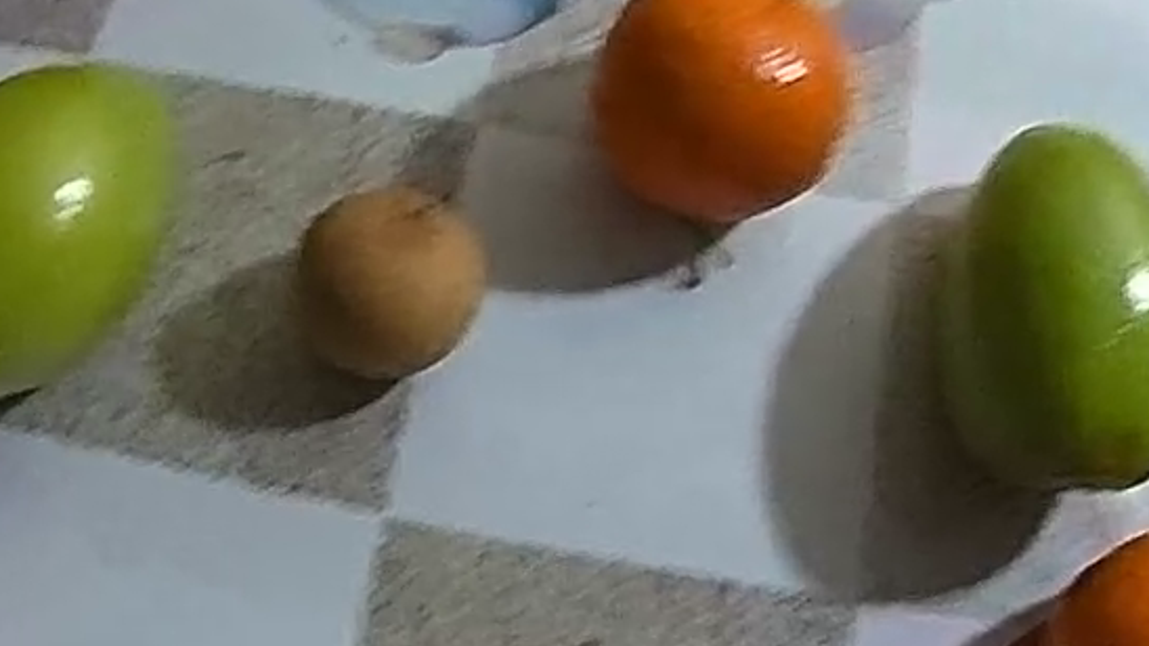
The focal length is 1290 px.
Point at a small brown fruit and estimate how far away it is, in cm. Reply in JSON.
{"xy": [391, 282], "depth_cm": 16.0}
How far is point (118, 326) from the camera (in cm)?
17.5
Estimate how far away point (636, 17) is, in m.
0.170
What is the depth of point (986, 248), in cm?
16.7
